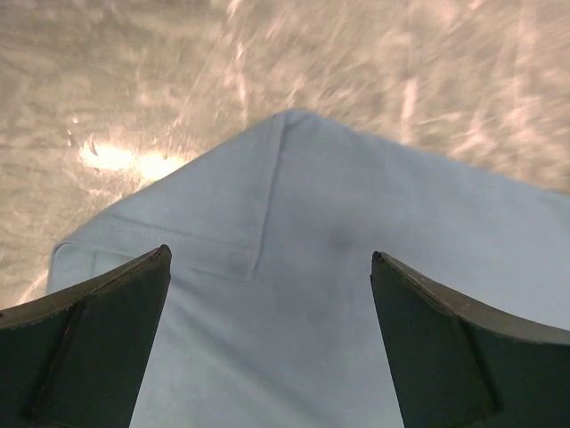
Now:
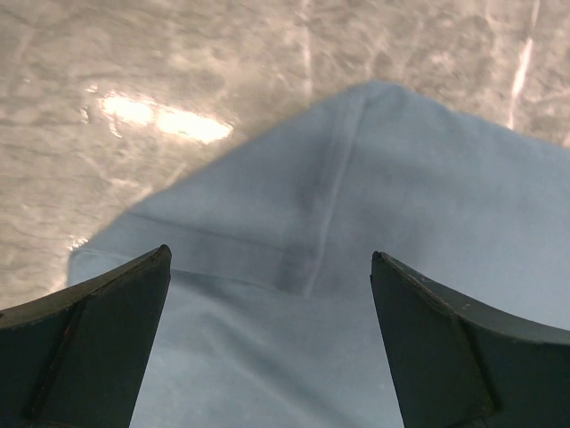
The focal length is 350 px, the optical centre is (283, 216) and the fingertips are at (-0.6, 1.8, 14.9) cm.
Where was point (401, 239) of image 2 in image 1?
[325, 232]
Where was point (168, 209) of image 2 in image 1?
[135, 212]
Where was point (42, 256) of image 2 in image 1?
[29, 254]
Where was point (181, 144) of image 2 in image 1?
[145, 161]
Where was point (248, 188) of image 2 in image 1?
[199, 194]
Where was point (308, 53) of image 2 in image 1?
[243, 91]
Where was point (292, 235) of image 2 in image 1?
[235, 230]
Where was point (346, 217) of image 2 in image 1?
[278, 214]
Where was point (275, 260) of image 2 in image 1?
[222, 251]
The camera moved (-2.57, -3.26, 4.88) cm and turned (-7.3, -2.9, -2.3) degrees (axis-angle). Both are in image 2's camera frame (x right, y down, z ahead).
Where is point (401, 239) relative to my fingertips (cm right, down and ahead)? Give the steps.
Match in image 1: (325, 232)
Lens distortion: small
With the camera's turn undone = (325, 232) rotated by (7.3, 2.9, 2.3) degrees = (343, 189)
Disparity in x = 343 − 401 = -58 px
Pixels from centre = 343 − 283 = 60 px
Depth = (focal length × move right − pixels from centre × move ahead) ÷ disparity = (350 × (-2.57) − 60 × 4.88) ÷ (-58) = (-899.5 − 292.8) ÷ (-58) = -1192.3 ÷ (-58) = 20.6 cm
Right of the camera = (x − centre x) × depth ÷ focal length = (401 − 283) × 20.6 ÷ 350 = 6.9 cm
Down from the camera = (y − centre y) × depth ÷ focal length = (239 − 216) × 20.6 ÷ 350 = 1.4 cm
From the fingertips = (right, down, depth) − fingertips = (6.9, 1.4, 20.6) − (-0.6, 1.8, 14.9) = (7.5, -0.4, 5.7) cm
Is that point where the fingertips would close? no
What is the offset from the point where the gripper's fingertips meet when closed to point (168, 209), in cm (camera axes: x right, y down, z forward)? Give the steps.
Match in image 1: (135, 212)
Lens distortion: small
With the camera's turn undone = (135, 212) rotated by (7.3, 2.9, 2.3) degrees = (155, 162)
Disparity in y = 162 − 209 = -47 px
Pixels from centre = 162 − 216 = -54 px
Depth = (focal length × move down − pixels from centre × move ahead) ÷ disparity = (350 × (-3.26) − (-54) × 4.88) ÷ (-47) = (-1141 − (-263.52)) ÷ (-47) = -877.48 ÷ (-47) = 18.7 cm
Right of the camera = (x − centre x) × depth ÷ focal length = (168 − 283) × 18.7 ÷ 350 = -6.1 cm
Down from the camera = (y − centre y) × depth ÷ focal length = (209 − 216) × 18.7 ÷ 350 = -0.4 cm
From the fingertips = (right, down, depth) − fingertips = (-6.1, -0.4, 18.7) − (-0.6, 1.8, 14.9) = (-5.5, -2.2, 3.8) cm
Is that point where the fingertips would close? no
